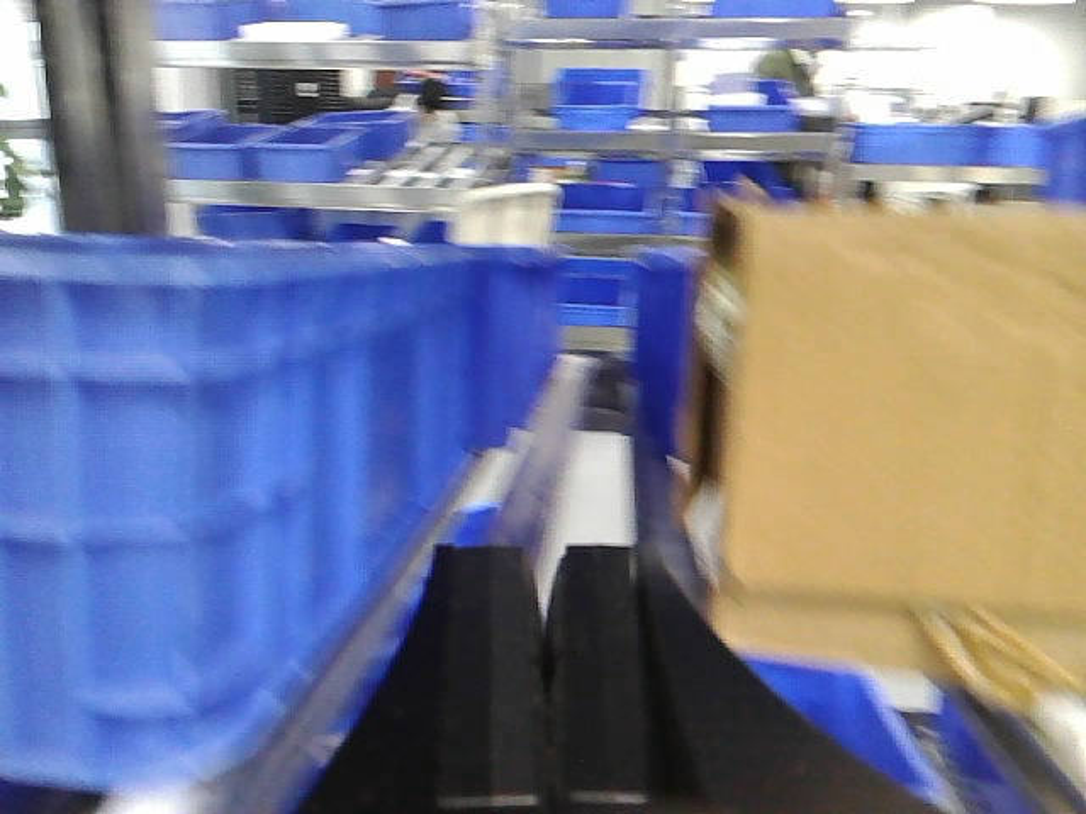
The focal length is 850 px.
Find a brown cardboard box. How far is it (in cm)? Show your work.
Location: (901, 407)
Endpoints: (905, 598), (910, 213)
Size in the image = √((910 - 905)² + (598 - 213)²) = 385 px
Real size ≈ 14.9 cm
Distance = focal length × real size / size in the image = 850 × 14.9 / 385 = 32.9 cm
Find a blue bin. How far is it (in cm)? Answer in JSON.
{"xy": [238, 475], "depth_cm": 27.6}
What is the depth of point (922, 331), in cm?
32.4
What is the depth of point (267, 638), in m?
0.302
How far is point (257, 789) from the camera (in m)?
0.282
